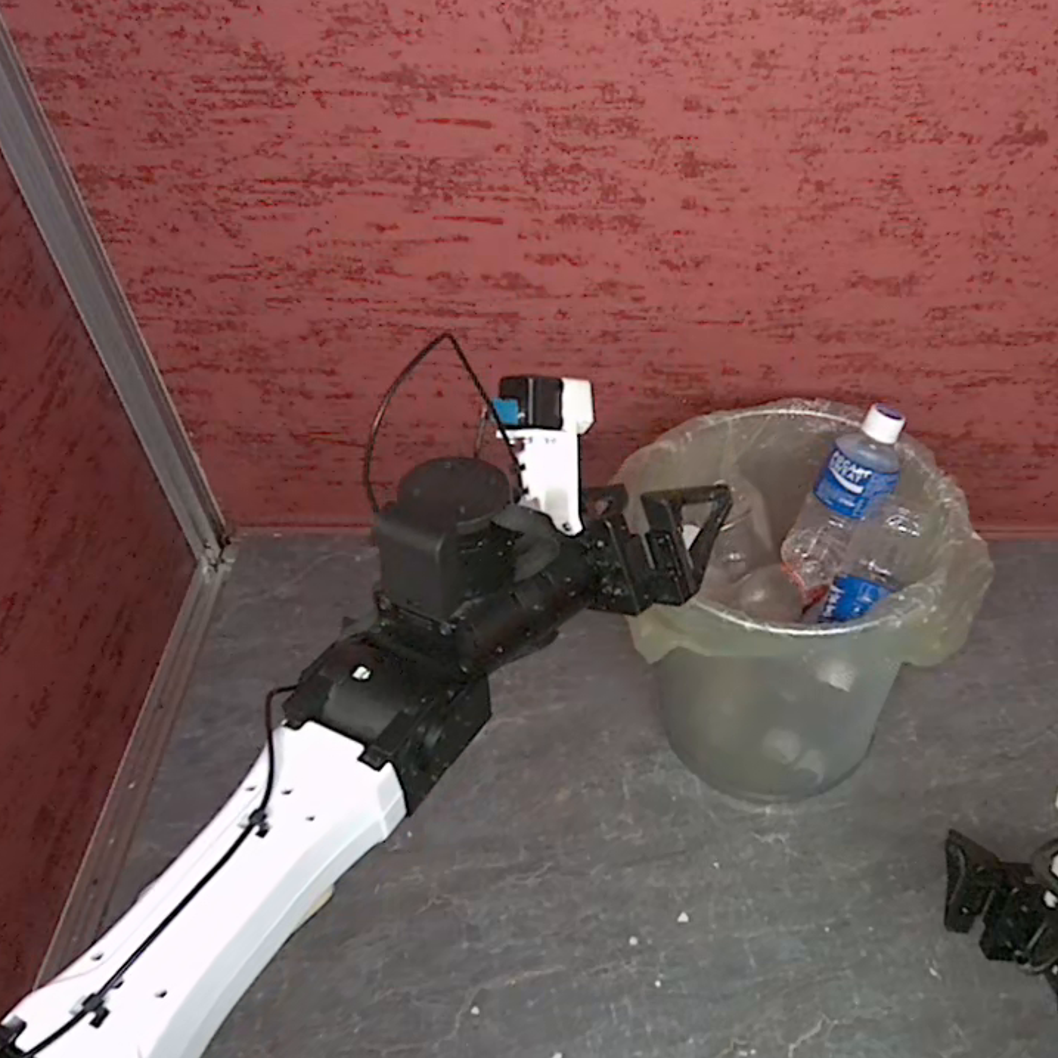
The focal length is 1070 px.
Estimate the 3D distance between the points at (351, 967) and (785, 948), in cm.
37.6
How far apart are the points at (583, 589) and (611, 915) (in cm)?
41.7
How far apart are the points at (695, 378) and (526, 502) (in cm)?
51.7
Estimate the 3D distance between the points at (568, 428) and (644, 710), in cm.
50.4
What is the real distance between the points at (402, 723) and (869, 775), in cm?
62.0
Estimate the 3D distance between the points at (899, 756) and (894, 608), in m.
0.294
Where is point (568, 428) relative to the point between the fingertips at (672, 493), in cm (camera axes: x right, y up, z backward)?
-6.0, 2.6, 8.8
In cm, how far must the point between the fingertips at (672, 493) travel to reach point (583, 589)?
11.6
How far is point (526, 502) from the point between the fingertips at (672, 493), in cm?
12.3
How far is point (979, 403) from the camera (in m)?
1.118
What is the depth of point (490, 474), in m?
0.551
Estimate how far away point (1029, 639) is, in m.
1.154
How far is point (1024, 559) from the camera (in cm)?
122.0
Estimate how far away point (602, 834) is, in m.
0.999
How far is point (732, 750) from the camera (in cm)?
95.8
